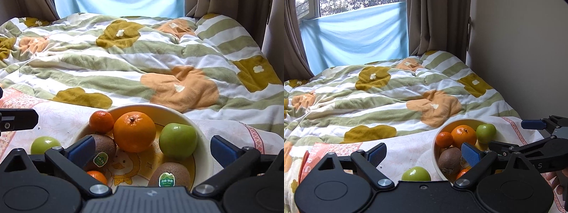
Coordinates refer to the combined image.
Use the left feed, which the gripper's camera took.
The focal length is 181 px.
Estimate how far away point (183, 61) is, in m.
0.740
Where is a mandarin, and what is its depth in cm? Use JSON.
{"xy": [101, 121], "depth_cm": 25.4}
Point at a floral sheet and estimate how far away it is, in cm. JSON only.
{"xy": [57, 120], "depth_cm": 32.0}
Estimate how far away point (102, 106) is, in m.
0.591
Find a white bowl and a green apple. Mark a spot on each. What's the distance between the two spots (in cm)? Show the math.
White bowl: pixel (204, 163), depth ~ 22.3 cm
Green apple: pixel (178, 140), depth ~ 23.0 cm
Difference in the image plane ~ 4.9 cm
Depth difference = 23.0 - 22.3 = 0.7 cm
Total distance = sqrt(difference in the image plane**2 + depth difference**2) = sqrt(4.9**2 + 0.7**2) = 4.9 cm
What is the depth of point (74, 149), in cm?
9.8
